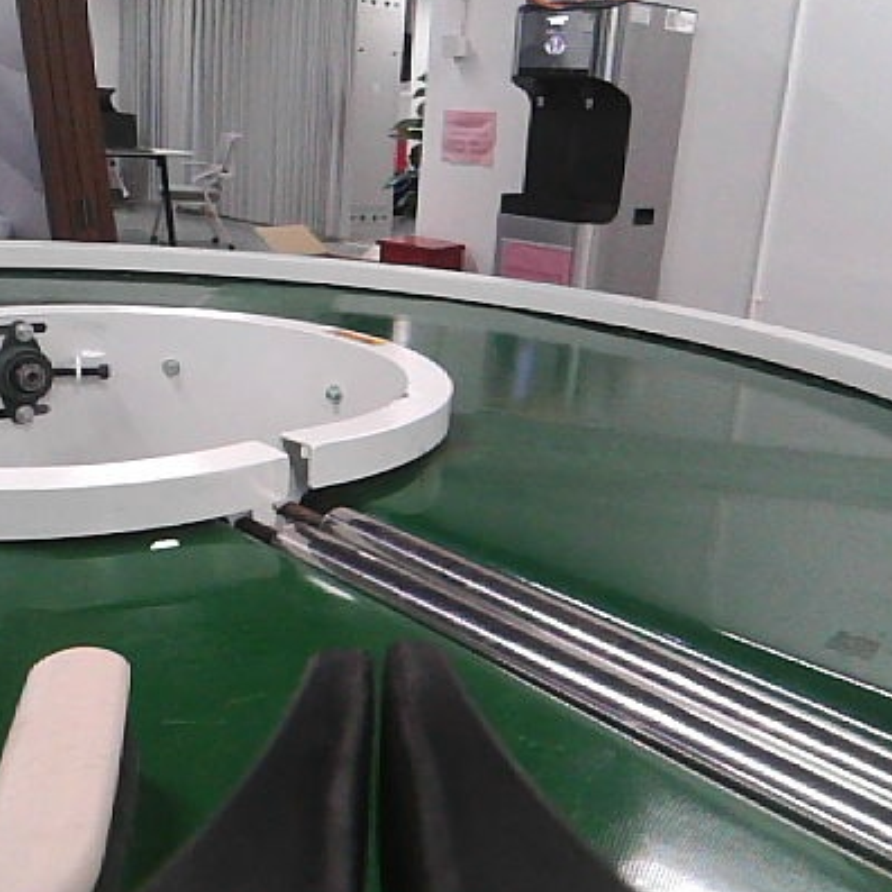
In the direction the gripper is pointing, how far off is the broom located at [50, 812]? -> 16.6 cm more.
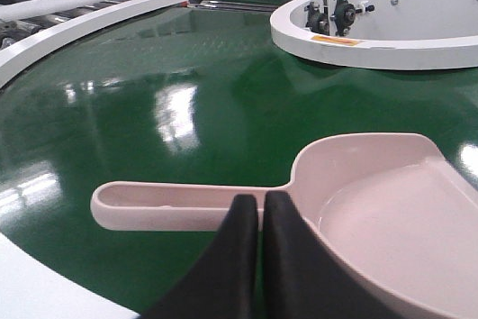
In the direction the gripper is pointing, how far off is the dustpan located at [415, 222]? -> 18.9 cm more.
